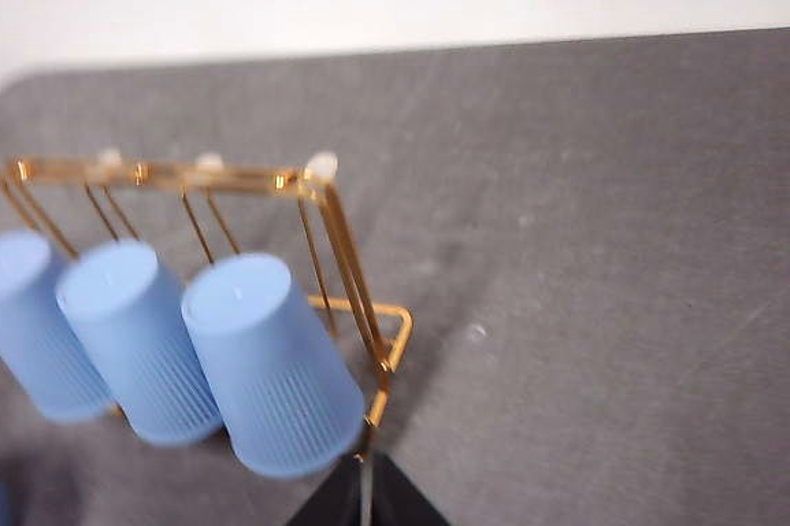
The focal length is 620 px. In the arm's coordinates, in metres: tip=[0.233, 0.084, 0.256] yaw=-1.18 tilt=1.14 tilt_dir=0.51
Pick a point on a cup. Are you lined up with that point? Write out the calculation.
Cup: pixel (289, 397)
Where the gripper would land if lowered straight down: below the image
Error right in the image ≈ -0.069 m
Error up in the image ≈ 0.119 m
Image right, in the arm's axes = (cos(yaw), sin(yaw)) = (cos(-1.18), sin(-1.18)) = (0.381, -0.925)
Image up, in the arm's axes = (-sin(yaw), cos(yaw)) = (0.925, 0.381)
Move = error right · image right + error up · image up = -0.069 · (0.381, -0.925) + 0.119 · (0.925, 0.381) = (0.084, 0.109) m
New position = tip + move = (0.233, 0.084) + (0.084, 0.109) = (0.317, 0.193) m
Distance to move = √(0.084² + 0.109²) = 0.138 m
Lined up (within 0.02 m)? 0.138 ≥ 0.02, so no
